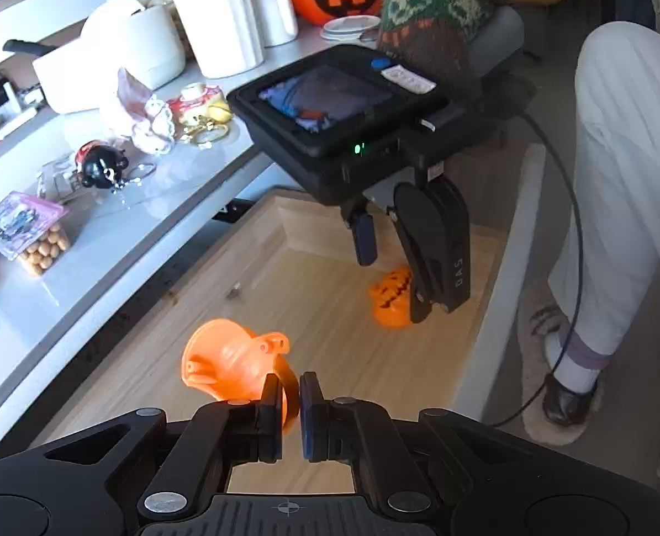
Find the distance between the grey countertop at pixel x=93, y=261 and pixel x=97, y=362. Write none for anything that's not in the picture. Answer: 4.9 in
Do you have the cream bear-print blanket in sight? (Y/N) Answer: N
How far from the camera would you say pixel x=88, y=44 is? Answer: 14.8 in
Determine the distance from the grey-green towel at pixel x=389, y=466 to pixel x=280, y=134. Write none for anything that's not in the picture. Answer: none
